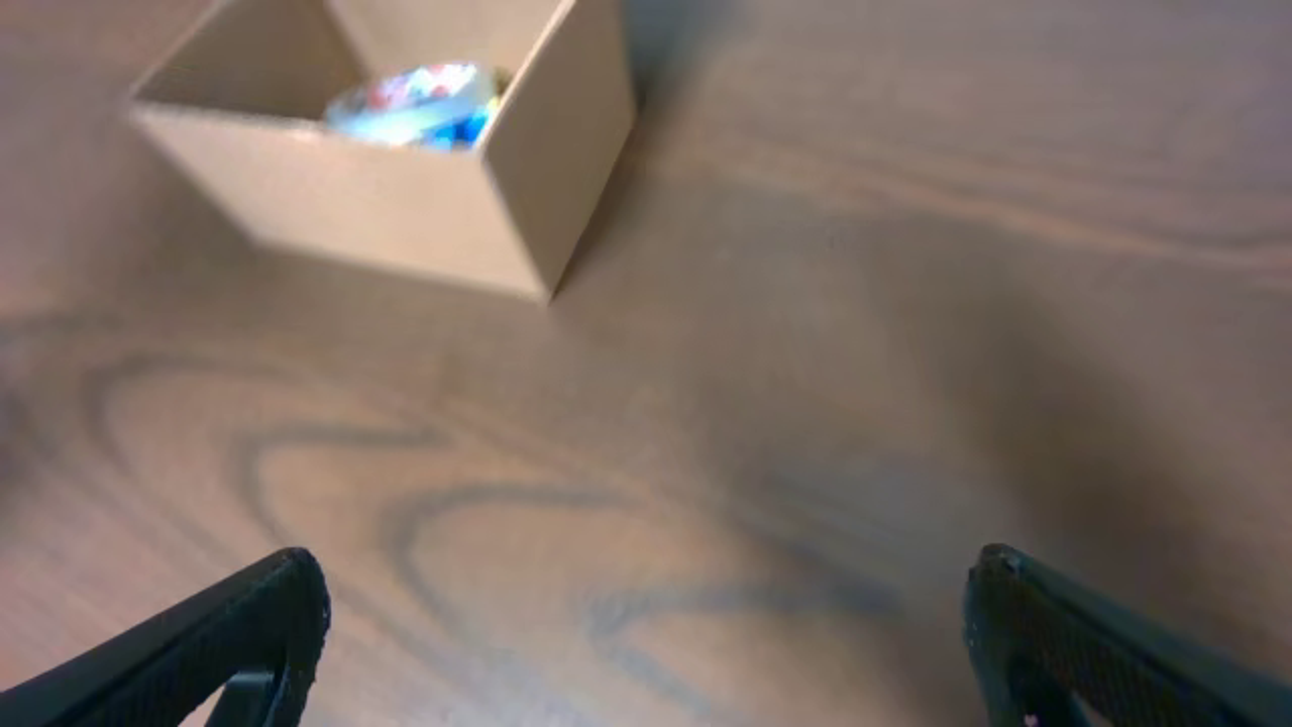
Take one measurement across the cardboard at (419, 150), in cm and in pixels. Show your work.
Physical size ≈ 22.5 cm
Edge pixels: (162, 150), (618, 150)
Apparent size = 618 - 162 = 456 px
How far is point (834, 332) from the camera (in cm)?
29.6
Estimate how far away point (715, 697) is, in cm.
23.0
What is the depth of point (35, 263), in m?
0.401
